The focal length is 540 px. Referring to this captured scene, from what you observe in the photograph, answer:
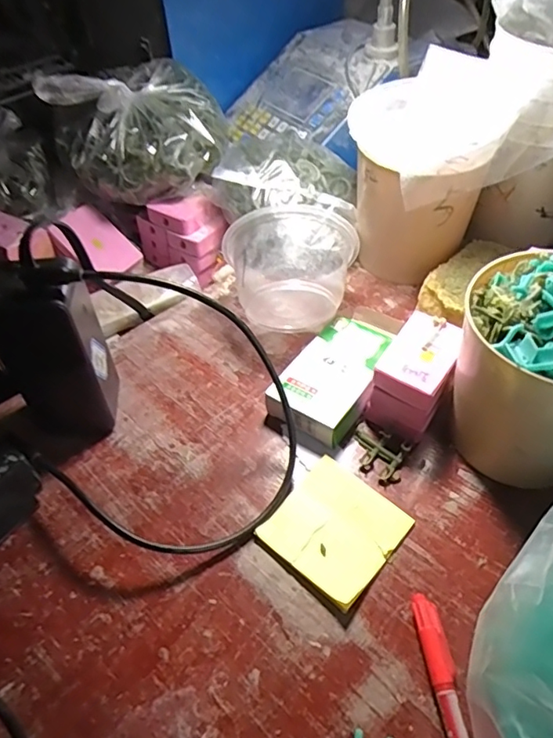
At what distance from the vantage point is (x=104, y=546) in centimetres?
35.1

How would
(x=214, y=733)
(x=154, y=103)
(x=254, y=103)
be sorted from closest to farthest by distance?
(x=214, y=733) → (x=154, y=103) → (x=254, y=103)

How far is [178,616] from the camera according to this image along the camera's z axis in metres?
0.321

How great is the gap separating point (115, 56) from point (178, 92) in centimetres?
24.6

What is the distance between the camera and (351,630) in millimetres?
313

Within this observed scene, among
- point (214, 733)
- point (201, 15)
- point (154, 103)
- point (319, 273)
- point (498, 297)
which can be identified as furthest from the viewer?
point (201, 15)

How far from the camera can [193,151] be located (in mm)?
494

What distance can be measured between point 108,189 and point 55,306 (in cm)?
24.0

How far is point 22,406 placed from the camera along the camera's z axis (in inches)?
16.65

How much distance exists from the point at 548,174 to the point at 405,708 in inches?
16.71

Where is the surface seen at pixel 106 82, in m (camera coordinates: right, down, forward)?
(-0.151, -0.253, 0.476)

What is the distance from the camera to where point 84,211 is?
0.536 meters

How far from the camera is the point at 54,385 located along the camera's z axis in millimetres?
384

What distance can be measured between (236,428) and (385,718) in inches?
8.14

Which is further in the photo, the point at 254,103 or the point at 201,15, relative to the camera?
the point at 254,103

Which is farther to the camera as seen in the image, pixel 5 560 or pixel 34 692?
pixel 5 560

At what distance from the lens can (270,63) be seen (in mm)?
624

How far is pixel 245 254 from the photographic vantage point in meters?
0.426

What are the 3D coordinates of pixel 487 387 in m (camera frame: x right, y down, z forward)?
(0.125, 0.011, 0.320)

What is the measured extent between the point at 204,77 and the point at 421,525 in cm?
51.9

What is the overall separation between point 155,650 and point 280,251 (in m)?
0.278

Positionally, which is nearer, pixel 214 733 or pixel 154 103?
pixel 214 733

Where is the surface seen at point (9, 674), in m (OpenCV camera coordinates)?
(-0.149, 0.171, 0.302)
